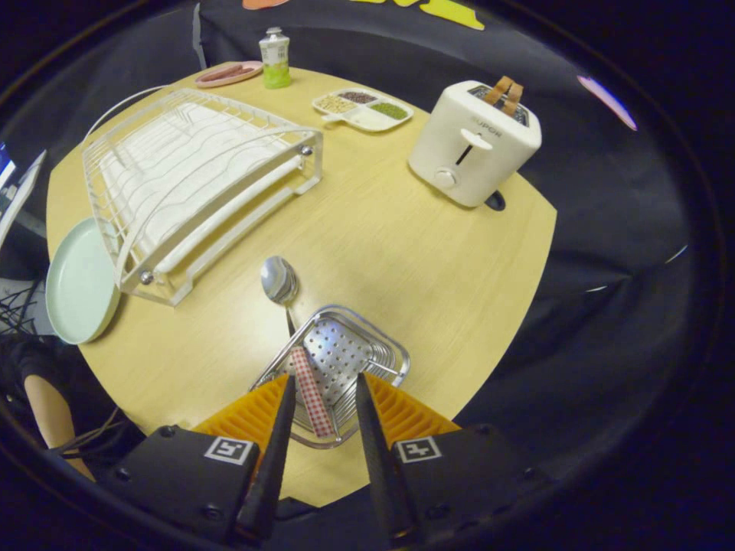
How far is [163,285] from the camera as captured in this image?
0.667 ft

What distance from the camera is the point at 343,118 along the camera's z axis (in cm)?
33.6

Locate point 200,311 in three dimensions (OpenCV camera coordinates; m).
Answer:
(-0.172, 0.044, 0.213)

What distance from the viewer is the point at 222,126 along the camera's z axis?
0.956ft

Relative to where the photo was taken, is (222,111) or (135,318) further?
(222,111)

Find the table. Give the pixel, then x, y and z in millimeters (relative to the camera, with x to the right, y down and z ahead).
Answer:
[382, 245], at (18, -41, 291)

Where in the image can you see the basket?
(336, 360)

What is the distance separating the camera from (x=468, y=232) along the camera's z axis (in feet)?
1.096

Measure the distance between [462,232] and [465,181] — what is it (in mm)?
85

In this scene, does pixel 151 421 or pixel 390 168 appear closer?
pixel 151 421

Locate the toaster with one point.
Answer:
[474, 141]

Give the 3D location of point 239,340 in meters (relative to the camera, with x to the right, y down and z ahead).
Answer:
(-0.125, 0.074, 0.213)

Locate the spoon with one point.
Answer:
[279, 282]

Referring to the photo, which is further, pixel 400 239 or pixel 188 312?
pixel 400 239

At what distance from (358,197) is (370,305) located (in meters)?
0.158

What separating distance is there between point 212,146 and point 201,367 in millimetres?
363

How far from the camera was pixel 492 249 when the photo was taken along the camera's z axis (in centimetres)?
33.9

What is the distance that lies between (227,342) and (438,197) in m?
0.348

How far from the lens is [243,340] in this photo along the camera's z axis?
0.702 ft

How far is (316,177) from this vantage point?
0.919 feet

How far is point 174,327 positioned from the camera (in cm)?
19.7
